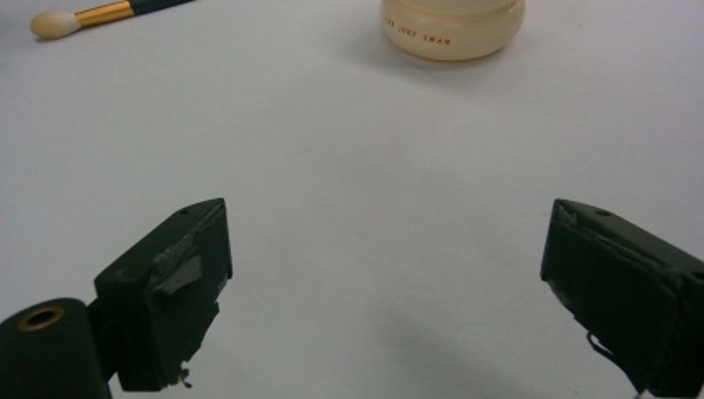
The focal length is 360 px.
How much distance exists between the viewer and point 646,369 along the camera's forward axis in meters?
0.07

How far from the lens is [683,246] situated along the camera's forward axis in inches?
6.20

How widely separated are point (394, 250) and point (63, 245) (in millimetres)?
164

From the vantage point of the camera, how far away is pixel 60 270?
0.17m

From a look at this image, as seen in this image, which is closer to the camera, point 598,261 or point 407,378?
point 598,261

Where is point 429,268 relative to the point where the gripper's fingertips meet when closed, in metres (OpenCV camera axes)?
(0.026, 0.022, 0.046)

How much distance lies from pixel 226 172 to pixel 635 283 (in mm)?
186

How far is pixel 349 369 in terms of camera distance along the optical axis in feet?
0.44

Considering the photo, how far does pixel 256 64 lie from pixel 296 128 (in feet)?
0.27

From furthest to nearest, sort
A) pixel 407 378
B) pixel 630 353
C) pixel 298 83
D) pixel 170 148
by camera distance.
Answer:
pixel 298 83, pixel 170 148, pixel 407 378, pixel 630 353

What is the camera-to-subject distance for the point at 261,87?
0.25 metres

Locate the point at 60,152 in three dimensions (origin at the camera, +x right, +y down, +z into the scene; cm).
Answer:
(-18.0, -3.0, 22.2)

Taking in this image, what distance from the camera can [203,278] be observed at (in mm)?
78

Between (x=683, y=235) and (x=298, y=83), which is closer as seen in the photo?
(x=683, y=235)

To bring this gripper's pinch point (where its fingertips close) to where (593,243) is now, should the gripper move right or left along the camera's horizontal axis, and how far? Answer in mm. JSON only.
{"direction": "right", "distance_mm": 41}

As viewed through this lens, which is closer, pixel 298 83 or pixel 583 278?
pixel 583 278

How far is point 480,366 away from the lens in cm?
13.3

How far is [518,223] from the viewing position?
170 mm

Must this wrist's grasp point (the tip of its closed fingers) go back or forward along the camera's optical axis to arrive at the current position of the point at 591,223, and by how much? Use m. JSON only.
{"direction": "back", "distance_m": 0.037}

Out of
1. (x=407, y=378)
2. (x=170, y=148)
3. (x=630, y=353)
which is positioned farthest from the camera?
(x=170, y=148)

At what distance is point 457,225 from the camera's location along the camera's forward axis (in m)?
0.17

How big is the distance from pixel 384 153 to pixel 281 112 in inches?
2.99

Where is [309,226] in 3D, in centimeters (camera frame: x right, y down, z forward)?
(-2.0, 1.3, 17.6)

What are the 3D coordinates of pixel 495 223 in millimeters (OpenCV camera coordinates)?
(69, 11, 170)

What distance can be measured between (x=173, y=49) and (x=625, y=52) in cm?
33.7

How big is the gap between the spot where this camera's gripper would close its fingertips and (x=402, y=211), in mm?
68

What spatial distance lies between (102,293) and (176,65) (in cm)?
26.0
